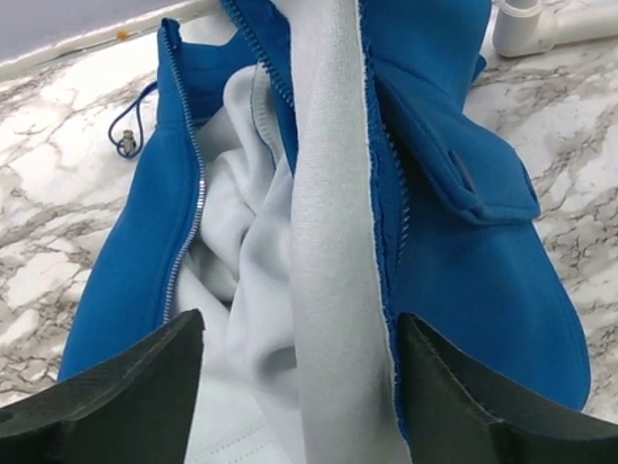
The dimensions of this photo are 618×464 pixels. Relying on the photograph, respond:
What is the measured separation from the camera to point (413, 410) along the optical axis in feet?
0.380

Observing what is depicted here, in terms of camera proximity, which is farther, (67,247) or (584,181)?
(67,247)

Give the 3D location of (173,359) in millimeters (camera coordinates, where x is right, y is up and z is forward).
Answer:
(-31, -29, 115)

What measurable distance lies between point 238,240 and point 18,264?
0.672 feet

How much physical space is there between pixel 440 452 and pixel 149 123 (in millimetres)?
437

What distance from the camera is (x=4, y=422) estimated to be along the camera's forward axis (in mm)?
72

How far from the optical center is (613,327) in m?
0.319

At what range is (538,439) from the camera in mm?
52

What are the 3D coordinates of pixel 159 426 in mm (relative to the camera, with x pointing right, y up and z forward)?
(-31, -40, 104)

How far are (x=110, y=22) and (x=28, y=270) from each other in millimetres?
303

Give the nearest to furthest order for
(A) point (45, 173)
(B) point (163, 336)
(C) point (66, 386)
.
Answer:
1. (C) point (66, 386)
2. (B) point (163, 336)
3. (A) point (45, 173)

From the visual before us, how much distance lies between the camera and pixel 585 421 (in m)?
0.070

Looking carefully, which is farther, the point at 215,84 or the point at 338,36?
the point at 215,84

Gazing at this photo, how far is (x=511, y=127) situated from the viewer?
1.364 feet

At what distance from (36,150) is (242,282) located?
308 millimetres

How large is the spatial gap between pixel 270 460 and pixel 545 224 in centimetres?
24.8

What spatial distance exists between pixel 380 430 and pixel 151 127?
0.404m

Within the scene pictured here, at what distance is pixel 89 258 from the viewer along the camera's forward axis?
0.401m

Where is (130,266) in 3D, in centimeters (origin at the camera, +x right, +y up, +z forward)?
(-11.3, -2.2, 32.6)

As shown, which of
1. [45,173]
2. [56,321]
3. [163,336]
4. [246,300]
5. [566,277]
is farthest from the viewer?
[45,173]

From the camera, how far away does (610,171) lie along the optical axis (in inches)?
15.04

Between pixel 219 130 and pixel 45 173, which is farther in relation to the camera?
pixel 45 173

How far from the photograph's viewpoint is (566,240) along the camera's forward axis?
1.169 feet
